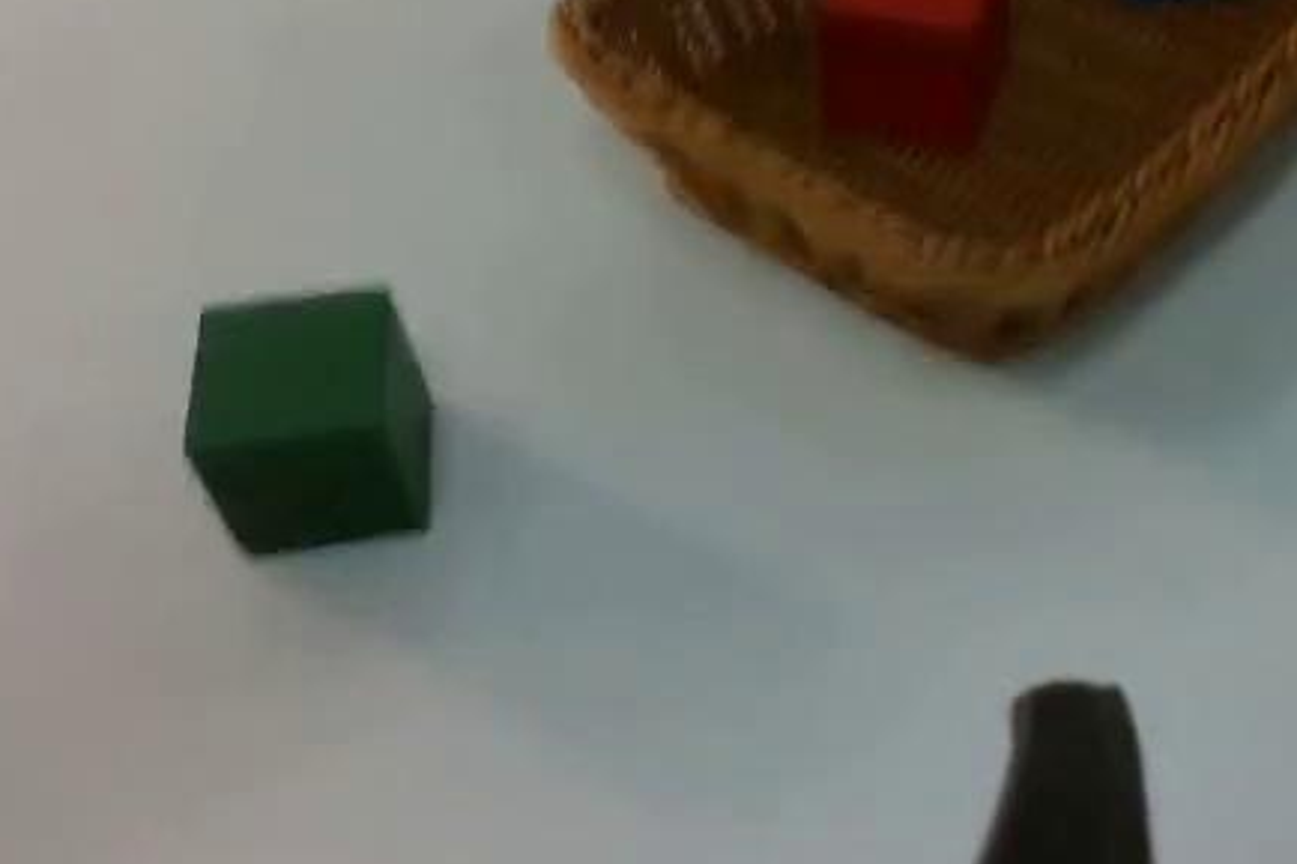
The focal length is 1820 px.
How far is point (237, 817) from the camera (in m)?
0.434
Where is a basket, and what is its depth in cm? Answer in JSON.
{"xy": [718, 147], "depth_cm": 49.7}
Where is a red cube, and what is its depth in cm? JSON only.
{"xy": [915, 25], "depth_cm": 53.7}
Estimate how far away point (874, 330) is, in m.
0.536
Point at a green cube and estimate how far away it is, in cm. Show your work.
Position in the image: (312, 417)
Endpoints: (185, 436), (432, 408)
Size in pixels = √((432 − 185)² + (436 − 408)²) = 249 px
Actual size ≈ 6.7 cm
Depth = focal length × actual size ÷ size in pixels = 1820 × 6.7 ÷ 249 = 49.0 cm
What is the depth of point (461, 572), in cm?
48.1
